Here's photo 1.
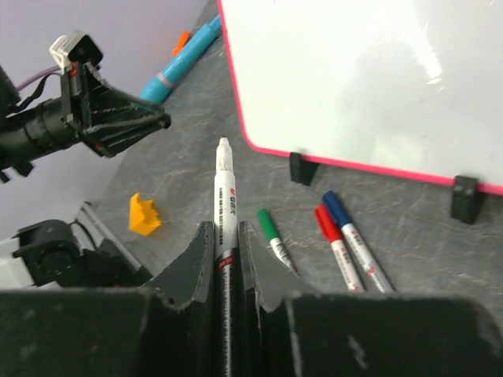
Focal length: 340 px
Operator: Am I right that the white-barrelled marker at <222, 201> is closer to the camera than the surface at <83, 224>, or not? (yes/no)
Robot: yes
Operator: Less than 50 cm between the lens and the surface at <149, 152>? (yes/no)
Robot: no
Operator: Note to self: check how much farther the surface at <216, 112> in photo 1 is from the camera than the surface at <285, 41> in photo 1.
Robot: 23.8 cm
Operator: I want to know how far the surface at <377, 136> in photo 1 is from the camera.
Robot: 27.5 cm
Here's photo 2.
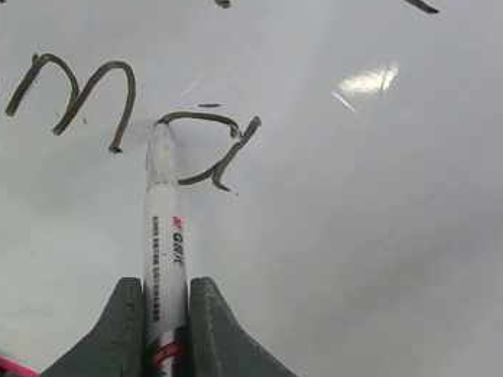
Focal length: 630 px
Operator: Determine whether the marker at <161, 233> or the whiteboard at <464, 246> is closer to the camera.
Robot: the marker
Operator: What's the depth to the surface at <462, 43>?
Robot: 16.2 cm
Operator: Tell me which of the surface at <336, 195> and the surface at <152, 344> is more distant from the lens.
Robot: the surface at <336, 195>
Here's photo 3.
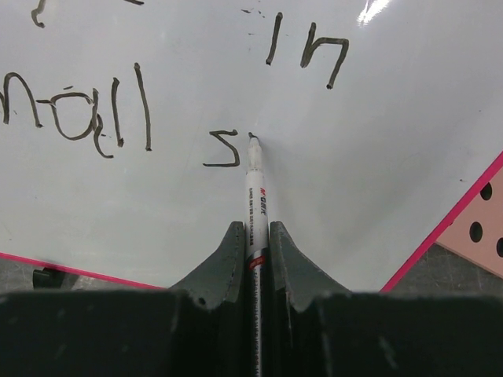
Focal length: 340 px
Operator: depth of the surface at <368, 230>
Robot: 22.3 cm
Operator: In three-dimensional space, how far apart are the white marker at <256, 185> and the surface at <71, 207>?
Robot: 15.8 cm
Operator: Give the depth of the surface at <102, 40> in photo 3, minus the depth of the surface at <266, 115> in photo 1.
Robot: -20.7 cm
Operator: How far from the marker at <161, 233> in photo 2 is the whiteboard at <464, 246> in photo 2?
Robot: 10.6 cm
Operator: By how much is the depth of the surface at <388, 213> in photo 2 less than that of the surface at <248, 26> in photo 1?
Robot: 14.0 cm
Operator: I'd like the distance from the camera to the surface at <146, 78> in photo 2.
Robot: 17.7 cm
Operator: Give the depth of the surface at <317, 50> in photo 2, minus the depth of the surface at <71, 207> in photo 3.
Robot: -7.2 cm
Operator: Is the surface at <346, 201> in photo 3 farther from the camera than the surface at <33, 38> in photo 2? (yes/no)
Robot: yes
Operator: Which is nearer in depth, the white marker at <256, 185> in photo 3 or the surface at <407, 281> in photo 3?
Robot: the white marker at <256, 185> in photo 3
